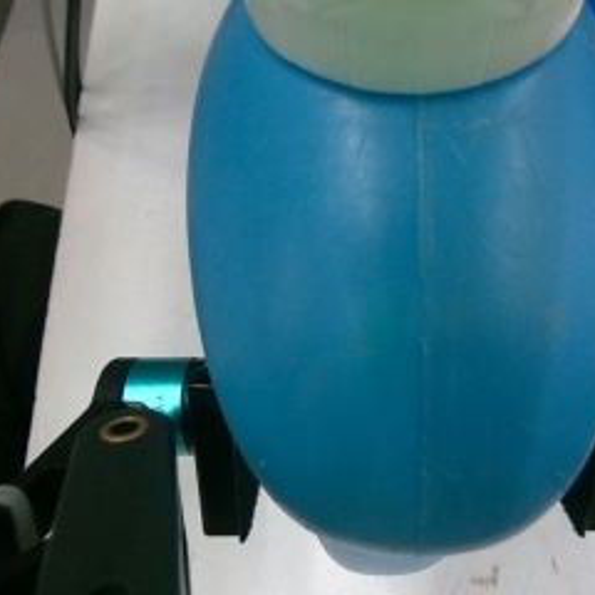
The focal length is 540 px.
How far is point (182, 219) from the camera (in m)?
0.359
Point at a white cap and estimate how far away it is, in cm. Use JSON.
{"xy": [390, 45], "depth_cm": 4.1}
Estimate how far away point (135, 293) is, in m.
0.337
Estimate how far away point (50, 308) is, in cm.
33.4
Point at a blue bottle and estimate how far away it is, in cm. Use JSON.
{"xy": [407, 219], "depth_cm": 4.6}
